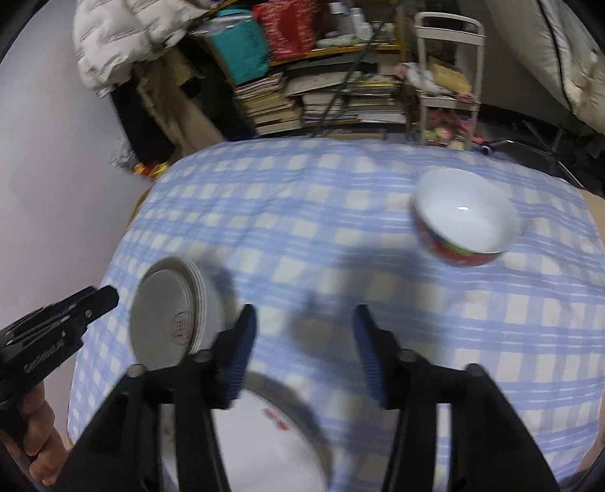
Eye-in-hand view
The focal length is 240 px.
In this image, which is closer: the spot at (358, 280) or the spot at (222, 208)? The spot at (358, 280)
Please tell me the depth of the spot at (218, 157) as seen from the camera. In inches, please. 16.8 inches
How much distance separates the camera from the spot at (362, 219)? In inches, please. 10.4 inches
How far do you reckon the spot at (332, 143) is from the spot at (358, 280)? In inches, please. 9.0 inches
